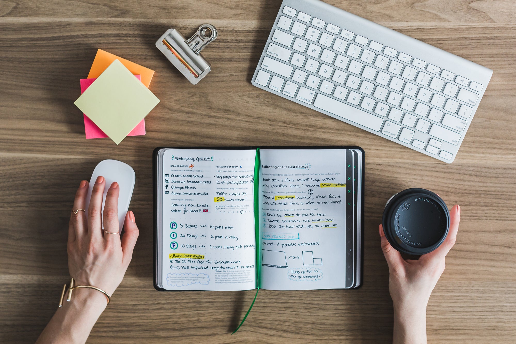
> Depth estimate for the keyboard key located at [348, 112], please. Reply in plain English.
Approximately 51.8 cm.
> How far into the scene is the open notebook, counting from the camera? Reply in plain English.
Maybe 52.2 cm.
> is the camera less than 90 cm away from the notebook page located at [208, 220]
yes
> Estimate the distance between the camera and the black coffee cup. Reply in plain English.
Depth: 46.7 cm.
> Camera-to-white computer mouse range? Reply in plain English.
I'd say 52.4 cm.
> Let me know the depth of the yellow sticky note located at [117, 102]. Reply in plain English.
Depth: 51.1 cm.
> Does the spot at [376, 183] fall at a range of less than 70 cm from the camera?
yes
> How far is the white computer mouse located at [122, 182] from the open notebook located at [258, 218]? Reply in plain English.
My estimate is 18.4 cm.
